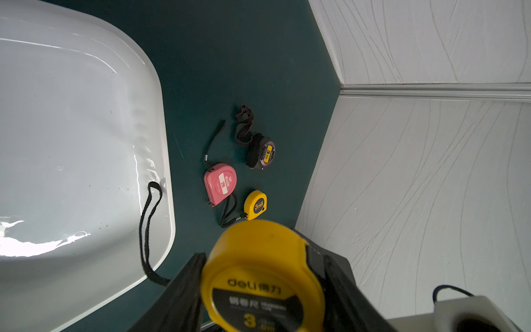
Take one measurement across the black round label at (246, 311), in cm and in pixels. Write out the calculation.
Real size ≈ 3.7 cm
Edges: (216, 309), (303, 316)
Size in pixels = √((303 − 216)² + (316 − 309)²) = 87 px
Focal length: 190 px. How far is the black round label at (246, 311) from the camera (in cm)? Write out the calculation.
Depth = focal length × real size / size in pixels = 190 × 3.7 / 87 = 8.1 cm
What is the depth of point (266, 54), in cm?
35.4
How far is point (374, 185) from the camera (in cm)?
57.2
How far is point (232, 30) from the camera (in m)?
0.291
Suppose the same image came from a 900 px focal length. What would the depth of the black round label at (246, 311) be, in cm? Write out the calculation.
Depth = focal length × real size / size in pixels = 900 × 3.7 / 87 = 38.3 cm
